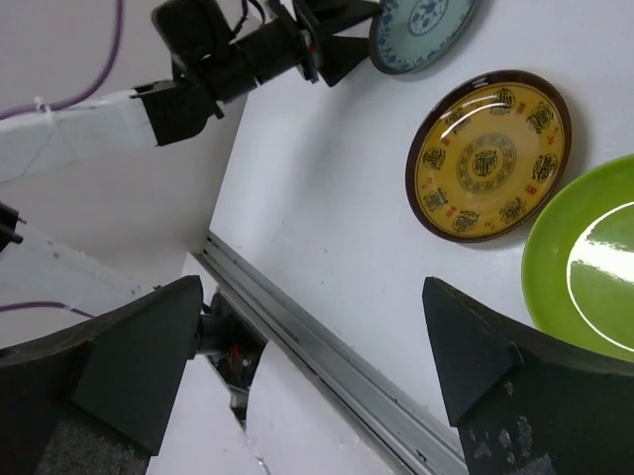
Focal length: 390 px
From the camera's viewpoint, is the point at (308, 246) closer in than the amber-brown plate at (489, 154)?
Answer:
no
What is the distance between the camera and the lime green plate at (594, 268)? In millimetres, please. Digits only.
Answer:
260
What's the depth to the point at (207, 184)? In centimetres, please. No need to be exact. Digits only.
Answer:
84
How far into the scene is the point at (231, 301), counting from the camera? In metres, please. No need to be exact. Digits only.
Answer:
0.66
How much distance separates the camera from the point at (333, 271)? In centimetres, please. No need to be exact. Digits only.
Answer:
48
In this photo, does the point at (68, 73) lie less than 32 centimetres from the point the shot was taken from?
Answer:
no
